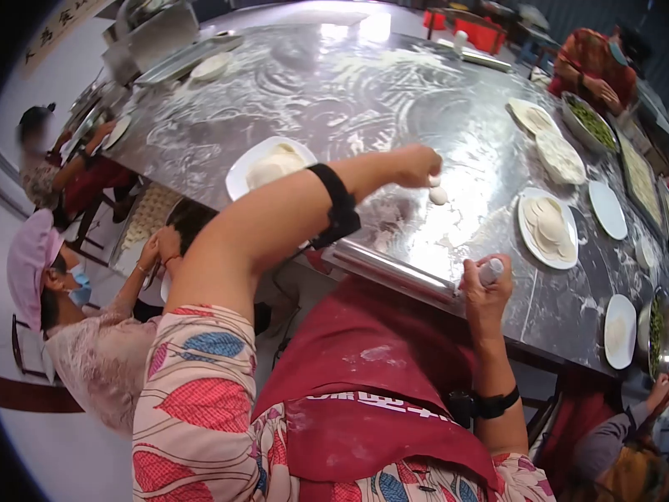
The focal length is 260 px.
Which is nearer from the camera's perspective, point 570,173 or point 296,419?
point 296,419

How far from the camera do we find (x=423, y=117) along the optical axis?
1.735ft

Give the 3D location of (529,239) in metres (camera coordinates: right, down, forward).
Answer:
(0.378, -0.026, 0.393)

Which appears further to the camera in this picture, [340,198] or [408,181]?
[408,181]

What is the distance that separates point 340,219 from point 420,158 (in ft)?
0.465

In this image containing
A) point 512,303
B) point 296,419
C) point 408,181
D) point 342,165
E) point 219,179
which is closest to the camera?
point 296,419

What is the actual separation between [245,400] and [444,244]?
0.393 meters

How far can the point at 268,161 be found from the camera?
1.567 ft

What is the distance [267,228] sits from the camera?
0.203 meters

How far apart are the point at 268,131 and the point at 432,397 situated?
62.9cm

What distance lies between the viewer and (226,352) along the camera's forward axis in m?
0.152

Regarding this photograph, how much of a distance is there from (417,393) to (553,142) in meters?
0.684

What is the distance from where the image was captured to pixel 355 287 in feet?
1.548

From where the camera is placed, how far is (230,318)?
0.172 m

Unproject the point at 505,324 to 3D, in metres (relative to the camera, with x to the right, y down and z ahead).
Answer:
(0.295, 0.127, 0.360)

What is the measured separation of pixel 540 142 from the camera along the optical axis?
1.409ft

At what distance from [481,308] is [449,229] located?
7.11 inches

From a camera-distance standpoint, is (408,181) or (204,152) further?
(204,152)

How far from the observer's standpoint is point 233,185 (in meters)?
0.472

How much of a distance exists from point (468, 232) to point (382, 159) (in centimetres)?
25.1

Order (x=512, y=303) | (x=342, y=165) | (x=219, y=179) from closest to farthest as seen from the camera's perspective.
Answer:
(x=342, y=165), (x=512, y=303), (x=219, y=179)

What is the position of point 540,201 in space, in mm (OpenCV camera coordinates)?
(441, -112, 413)

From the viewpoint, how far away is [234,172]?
1.595 ft
